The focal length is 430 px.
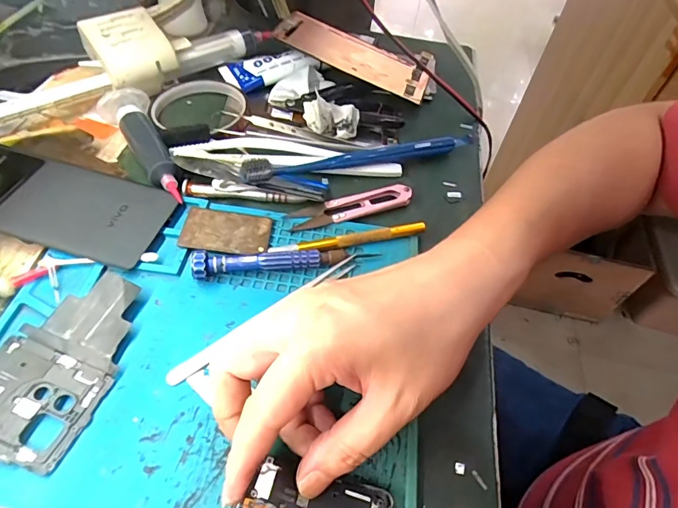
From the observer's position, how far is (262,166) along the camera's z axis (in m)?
0.31

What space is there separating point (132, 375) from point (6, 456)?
0.06 meters

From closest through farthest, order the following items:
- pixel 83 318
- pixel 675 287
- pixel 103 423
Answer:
pixel 103 423
pixel 83 318
pixel 675 287

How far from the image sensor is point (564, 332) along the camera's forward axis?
44.80 inches

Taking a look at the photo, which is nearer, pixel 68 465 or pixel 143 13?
pixel 68 465

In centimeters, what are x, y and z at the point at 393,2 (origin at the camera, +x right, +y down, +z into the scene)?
(9.3, -42.9, 72.6)

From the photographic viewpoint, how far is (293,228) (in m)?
0.31

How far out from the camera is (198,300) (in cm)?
27.4

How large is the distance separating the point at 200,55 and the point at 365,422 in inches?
15.27

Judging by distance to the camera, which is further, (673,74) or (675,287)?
(675,287)

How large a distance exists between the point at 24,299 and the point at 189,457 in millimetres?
145

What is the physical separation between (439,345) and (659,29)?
2.431 ft

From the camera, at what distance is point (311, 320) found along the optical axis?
0.18 metres

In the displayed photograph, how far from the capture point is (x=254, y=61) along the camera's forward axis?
1.391ft

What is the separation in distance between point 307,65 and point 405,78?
101mm

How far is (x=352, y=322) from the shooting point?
176 millimetres

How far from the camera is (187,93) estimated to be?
1.333 feet

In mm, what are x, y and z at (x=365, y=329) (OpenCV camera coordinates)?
(11, 31, 175)

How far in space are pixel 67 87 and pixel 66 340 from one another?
0.24 meters

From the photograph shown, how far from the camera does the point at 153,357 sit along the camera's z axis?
0.25 meters

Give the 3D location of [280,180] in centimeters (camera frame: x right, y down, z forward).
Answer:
(-4.5, -5.7, 33.2)

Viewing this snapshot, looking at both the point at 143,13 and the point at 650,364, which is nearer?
the point at 143,13

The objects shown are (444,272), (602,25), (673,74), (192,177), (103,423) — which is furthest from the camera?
(602,25)
